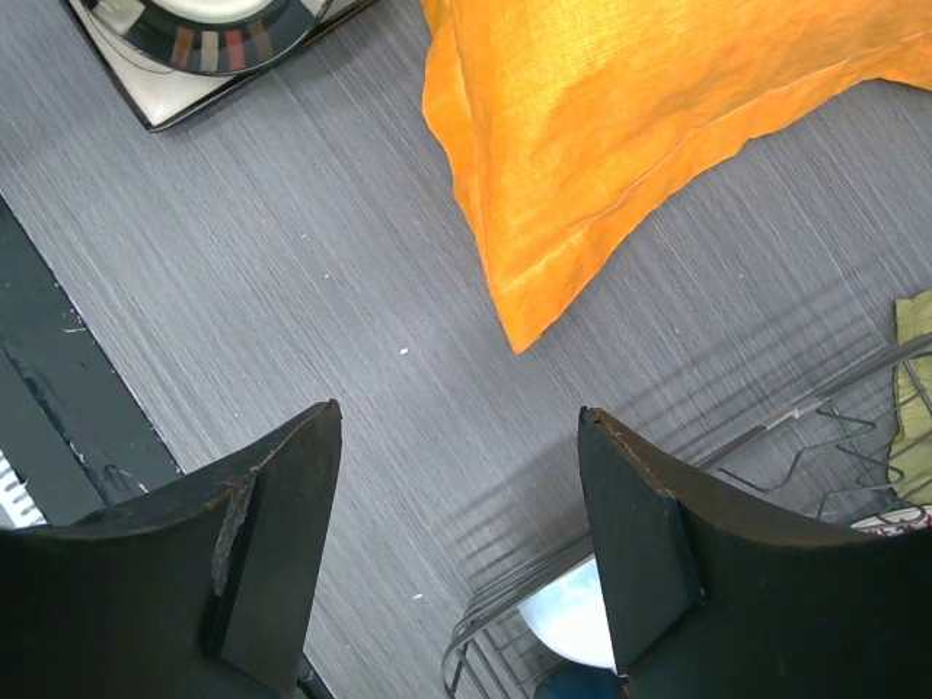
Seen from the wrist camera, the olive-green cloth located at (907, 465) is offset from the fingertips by 32.9 centimeters to the right.
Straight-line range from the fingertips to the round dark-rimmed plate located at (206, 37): 38.6 centimeters.
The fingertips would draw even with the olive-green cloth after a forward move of 12.3 centimeters.
